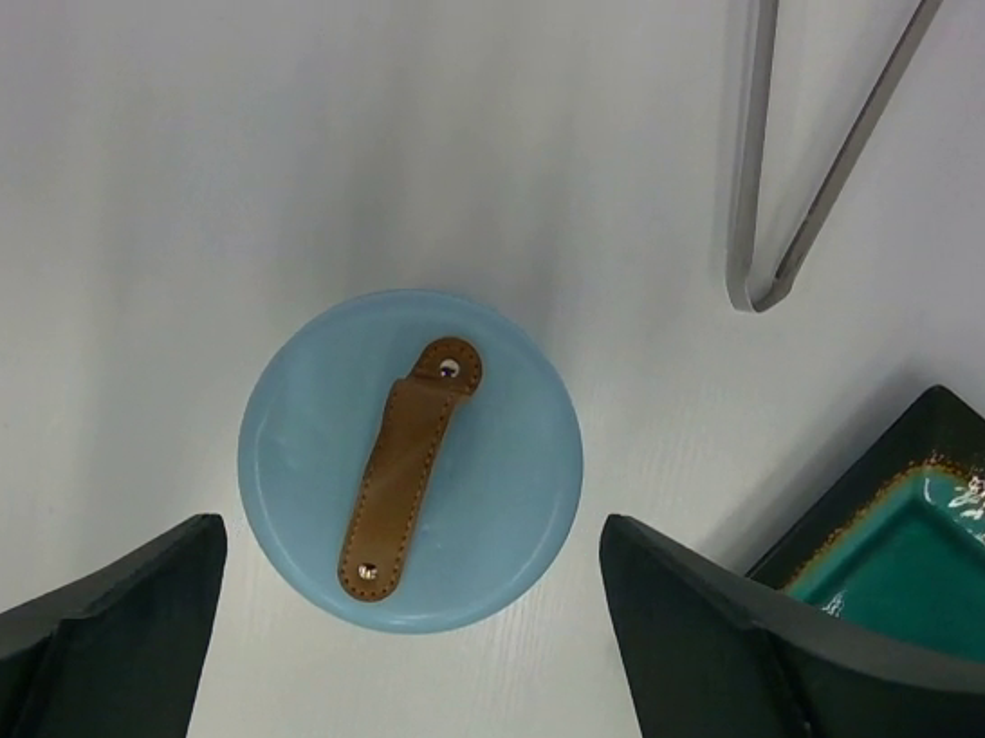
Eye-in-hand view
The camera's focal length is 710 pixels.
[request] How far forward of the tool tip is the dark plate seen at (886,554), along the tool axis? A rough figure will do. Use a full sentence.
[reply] The dark plate lies ahead of the gripper tips, along the gripper axis, by 4 in.
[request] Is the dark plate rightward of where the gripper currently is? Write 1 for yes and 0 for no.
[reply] 1
